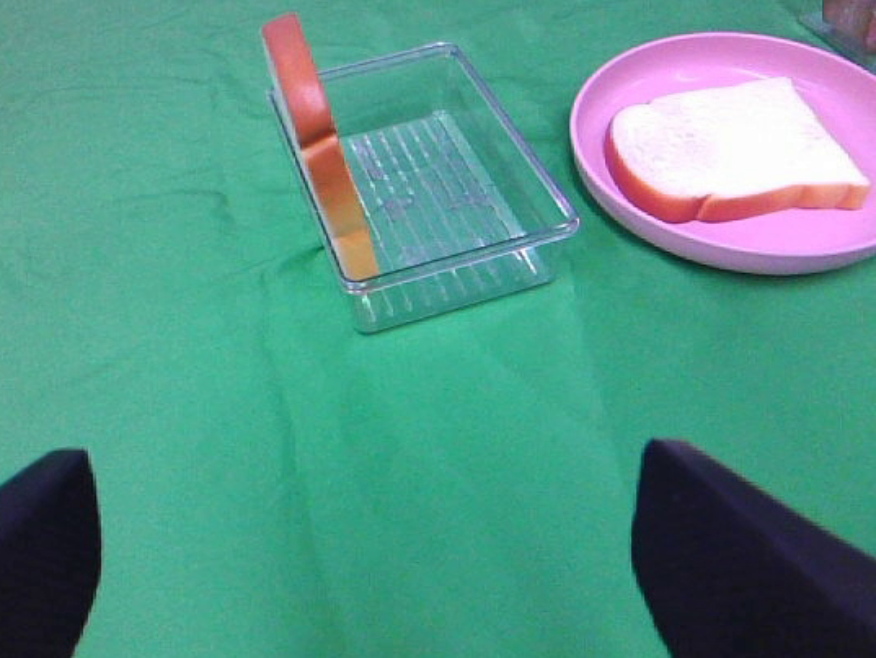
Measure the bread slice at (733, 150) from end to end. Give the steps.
Physical size ≈ 13.5 cm
Edge pixels: (606, 163), (835, 140)
Size in pixels = √((835 − 606)² + (163 − 140)²) = 230 px
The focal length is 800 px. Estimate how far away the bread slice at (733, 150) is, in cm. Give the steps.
Distance from the camera = focal length × physical size ÷ size in pixels = 800 × 13.5 ÷ 230 = 47.0 cm
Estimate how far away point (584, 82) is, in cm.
58.7
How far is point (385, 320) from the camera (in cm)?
44.4
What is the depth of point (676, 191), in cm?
47.5
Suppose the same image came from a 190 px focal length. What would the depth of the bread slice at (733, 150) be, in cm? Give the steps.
Distance from the camera = focal length × physical size ÷ size in pixels = 190 × 13.5 ÷ 230 = 11.2 cm
